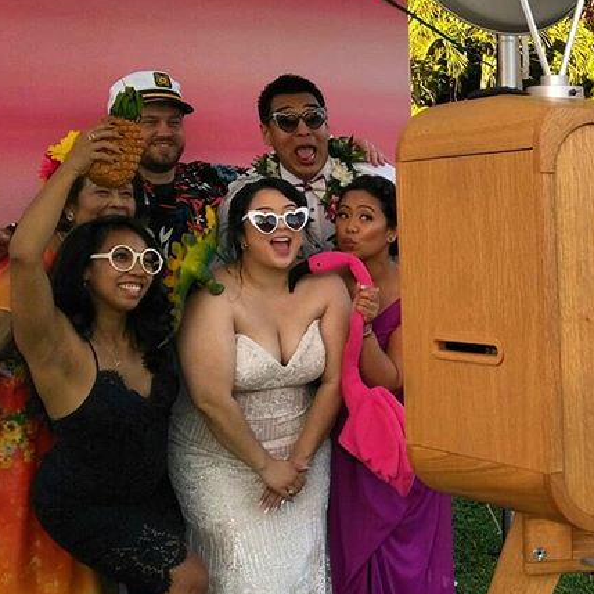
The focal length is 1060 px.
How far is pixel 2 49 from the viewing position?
11.2 feet

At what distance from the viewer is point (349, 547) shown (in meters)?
3.10

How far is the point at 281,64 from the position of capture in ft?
13.2

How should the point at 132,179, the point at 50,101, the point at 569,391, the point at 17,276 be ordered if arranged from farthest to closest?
the point at 50,101, the point at 132,179, the point at 17,276, the point at 569,391

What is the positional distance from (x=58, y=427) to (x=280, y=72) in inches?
73.1

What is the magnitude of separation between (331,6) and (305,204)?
1476 millimetres

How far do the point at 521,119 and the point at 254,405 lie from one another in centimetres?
154

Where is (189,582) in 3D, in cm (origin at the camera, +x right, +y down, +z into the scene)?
(-27, 73, 270)

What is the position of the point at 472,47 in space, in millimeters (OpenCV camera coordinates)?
(1657, -2350, 9891)

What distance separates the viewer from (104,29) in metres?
3.61

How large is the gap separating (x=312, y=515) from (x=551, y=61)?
23.1ft

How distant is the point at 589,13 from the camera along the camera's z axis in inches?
409

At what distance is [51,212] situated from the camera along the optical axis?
2451 mm

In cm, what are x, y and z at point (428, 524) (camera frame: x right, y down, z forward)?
(40, 69, 321)

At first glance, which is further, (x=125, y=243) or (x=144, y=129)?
(x=144, y=129)

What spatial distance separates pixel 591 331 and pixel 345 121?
2.77 meters

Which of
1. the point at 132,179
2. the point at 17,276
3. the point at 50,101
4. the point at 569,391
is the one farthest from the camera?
the point at 50,101

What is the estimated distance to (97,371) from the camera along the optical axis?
2685 millimetres

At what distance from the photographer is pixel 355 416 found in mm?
2939

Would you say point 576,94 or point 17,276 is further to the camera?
point 17,276

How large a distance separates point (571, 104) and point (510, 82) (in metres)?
0.57

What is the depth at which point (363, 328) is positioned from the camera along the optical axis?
2.96 meters

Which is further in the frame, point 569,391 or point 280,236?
point 280,236
